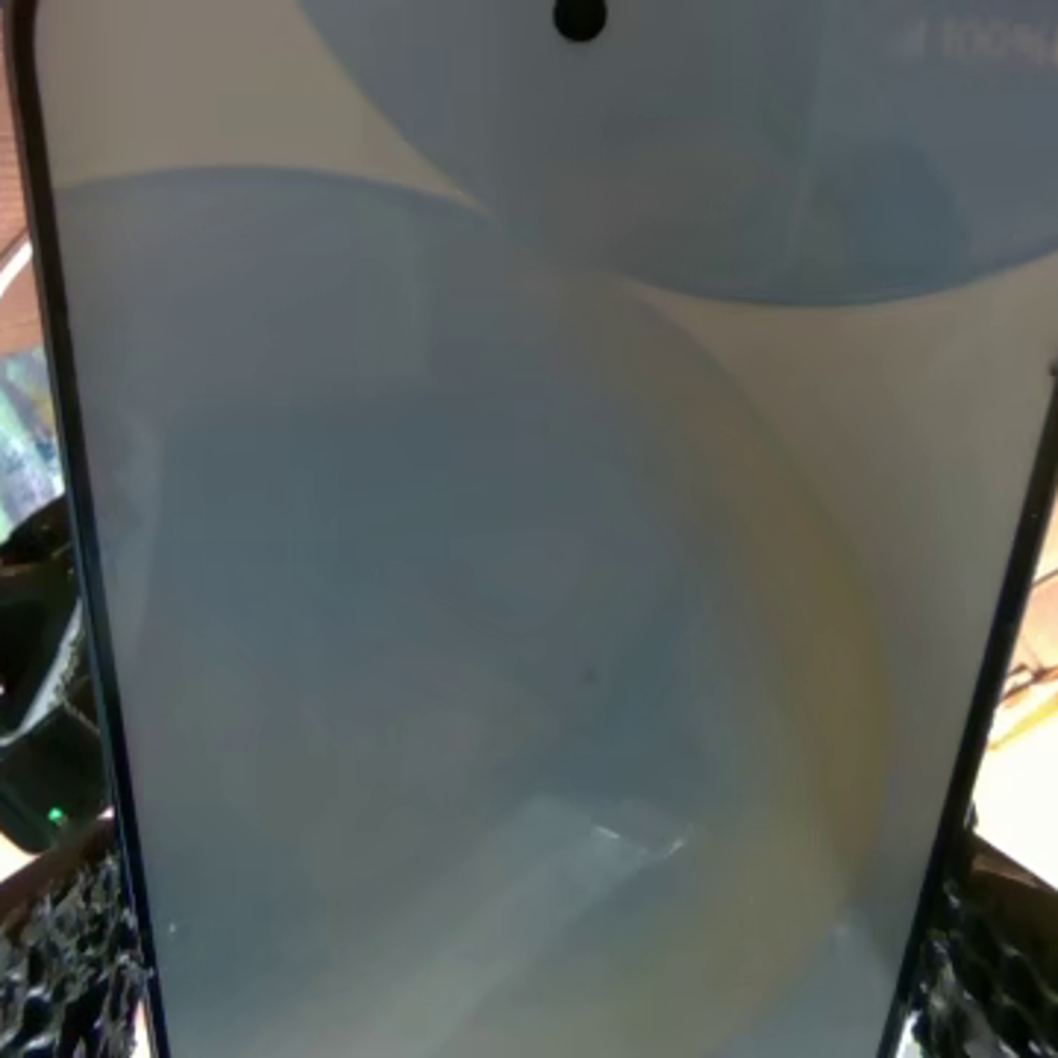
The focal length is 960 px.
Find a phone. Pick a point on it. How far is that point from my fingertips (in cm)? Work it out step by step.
Where the fingertips would meet: at (537, 869), depth ~ 9.5 cm
Phone: at (574, 298), depth ~ 7.0 cm
Ahead = object depth - fingertip depth = 7.0 - 9.5 = -2.5 cm
Right of the fingertips ~ 0.3 cm
Down from the fingertips ~ -5.1 cm
Total distance = sqrt(ahead**2 + right**2 + down**2) = sqrt((-2.5)**2 + 0.3**2 + (-5.1)**2) = 5.7 cm
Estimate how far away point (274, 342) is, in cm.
7.2
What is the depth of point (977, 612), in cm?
7.6
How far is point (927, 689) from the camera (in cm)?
7.9
